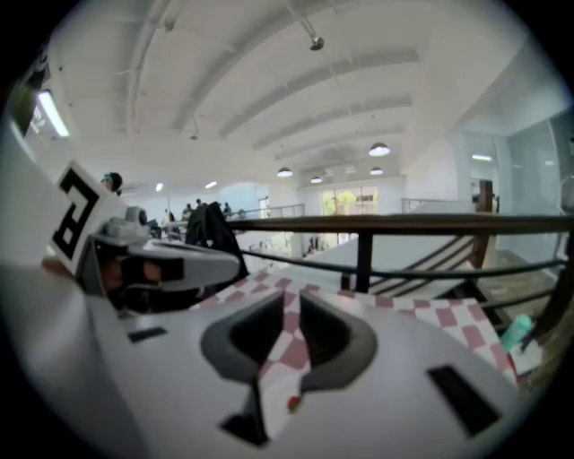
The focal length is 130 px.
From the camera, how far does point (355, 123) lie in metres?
3.515

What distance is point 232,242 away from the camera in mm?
707

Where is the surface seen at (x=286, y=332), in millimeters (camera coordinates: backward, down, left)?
(-332, 304, 10)

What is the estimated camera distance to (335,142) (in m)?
4.640

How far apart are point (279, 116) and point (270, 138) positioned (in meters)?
1.266

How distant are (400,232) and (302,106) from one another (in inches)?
164.78

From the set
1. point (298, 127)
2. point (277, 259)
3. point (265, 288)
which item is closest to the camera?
point (265, 288)

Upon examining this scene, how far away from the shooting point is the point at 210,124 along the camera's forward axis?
311.2 centimetres

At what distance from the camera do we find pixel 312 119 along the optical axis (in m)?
3.581

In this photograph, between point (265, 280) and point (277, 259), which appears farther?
point (277, 259)

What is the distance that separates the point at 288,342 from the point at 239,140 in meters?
5.832

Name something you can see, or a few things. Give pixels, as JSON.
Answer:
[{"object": "plate", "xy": [273, 394]}, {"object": "strawberry", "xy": [292, 403]}]

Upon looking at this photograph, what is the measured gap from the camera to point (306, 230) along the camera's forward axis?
0.619 metres

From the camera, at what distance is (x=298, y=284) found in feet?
1.874

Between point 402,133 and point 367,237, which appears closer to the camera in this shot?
point 367,237

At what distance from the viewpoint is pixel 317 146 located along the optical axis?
504.0 cm

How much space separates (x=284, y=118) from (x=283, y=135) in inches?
29.88

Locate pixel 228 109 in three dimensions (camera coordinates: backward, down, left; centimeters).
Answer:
(-273.6, -311.7, 163.8)
